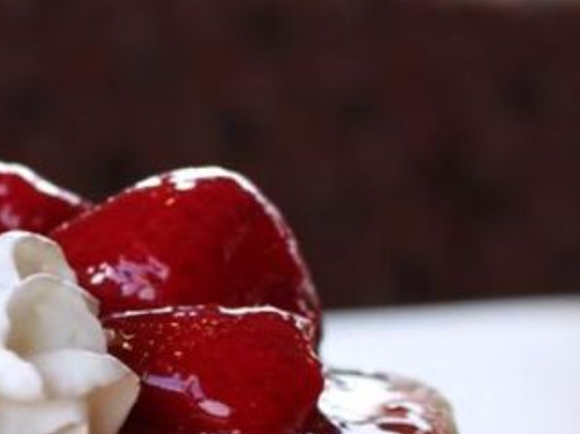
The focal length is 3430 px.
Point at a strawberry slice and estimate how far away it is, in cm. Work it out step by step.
Pixel: (189, 246)
Edge pixels: (52, 234), (300, 257)
Size in pixels = √((300 − 52)² + (257 − 234)²) = 249 px
Real size ≈ 3.1 cm
Depth = focal length × real size / size in pixels = 3430 × 3.1 / 249 = 42.7 cm
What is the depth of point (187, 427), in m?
0.398
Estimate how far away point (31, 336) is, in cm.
39.3
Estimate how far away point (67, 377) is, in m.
0.384
